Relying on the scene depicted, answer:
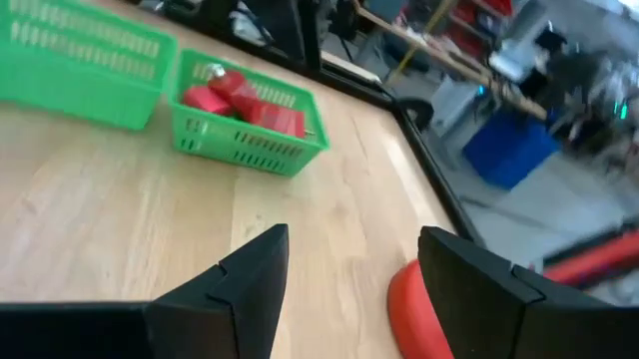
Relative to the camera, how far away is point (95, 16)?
0.305m

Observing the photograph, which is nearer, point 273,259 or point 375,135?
point 273,259

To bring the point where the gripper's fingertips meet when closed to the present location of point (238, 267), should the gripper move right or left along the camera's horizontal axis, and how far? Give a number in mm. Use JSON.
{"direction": "left", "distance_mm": 29}

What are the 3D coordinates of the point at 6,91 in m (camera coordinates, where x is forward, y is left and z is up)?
(0.244, 0.240, 0.069)

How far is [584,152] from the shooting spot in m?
4.770

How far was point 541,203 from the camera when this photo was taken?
132.04 inches

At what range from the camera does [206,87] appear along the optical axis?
0.333 meters

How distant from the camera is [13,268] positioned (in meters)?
0.180

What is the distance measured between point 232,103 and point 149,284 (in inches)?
7.46

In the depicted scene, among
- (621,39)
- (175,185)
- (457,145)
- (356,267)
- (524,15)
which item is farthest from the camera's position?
(524,15)

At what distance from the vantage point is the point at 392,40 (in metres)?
2.562

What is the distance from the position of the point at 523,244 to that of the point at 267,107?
2775 mm

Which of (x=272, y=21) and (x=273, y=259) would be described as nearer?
(x=273, y=259)

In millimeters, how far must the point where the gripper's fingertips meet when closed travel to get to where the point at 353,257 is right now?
213

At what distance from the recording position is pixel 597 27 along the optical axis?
420.0 cm

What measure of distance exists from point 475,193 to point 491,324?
2.989 metres

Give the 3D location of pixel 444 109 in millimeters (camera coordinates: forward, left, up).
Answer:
(3384, -1302, 761)

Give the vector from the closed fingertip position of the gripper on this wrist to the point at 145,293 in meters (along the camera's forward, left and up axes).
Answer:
(0.094, 0.122, -0.053)

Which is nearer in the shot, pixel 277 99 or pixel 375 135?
pixel 277 99

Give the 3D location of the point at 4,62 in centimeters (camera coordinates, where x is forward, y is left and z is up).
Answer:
(22.7, 22.4, 8.4)

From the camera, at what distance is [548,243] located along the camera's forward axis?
2731mm

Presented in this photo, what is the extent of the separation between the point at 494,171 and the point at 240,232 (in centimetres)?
315.5

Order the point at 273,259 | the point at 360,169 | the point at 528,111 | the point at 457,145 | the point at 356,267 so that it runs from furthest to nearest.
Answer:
the point at 457,145 > the point at 528,111 > the point at 360,169 > the point at 356,267 > the point at 273,259

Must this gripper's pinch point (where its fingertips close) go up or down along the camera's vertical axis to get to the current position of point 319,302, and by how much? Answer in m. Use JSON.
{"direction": "down", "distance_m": 0.080}

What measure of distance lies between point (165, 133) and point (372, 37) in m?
2.257

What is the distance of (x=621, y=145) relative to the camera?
4.440m

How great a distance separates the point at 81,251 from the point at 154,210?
5.5 cm
